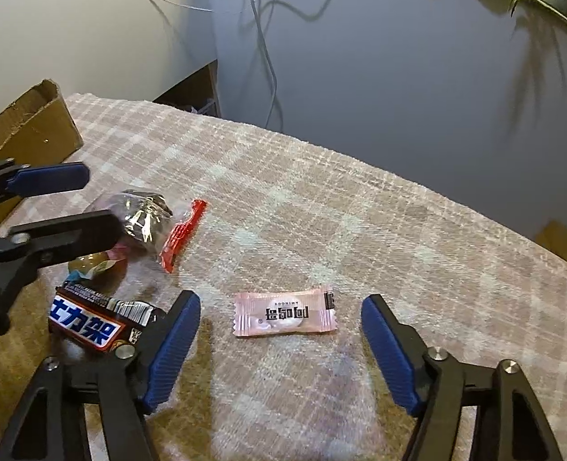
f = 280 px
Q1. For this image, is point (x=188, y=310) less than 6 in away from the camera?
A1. yes

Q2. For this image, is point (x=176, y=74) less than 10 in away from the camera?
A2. no

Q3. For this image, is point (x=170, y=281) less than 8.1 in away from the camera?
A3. yes

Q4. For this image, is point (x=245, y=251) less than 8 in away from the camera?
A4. yes

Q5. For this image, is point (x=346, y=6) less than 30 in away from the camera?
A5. yes

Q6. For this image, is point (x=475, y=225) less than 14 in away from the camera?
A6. yes

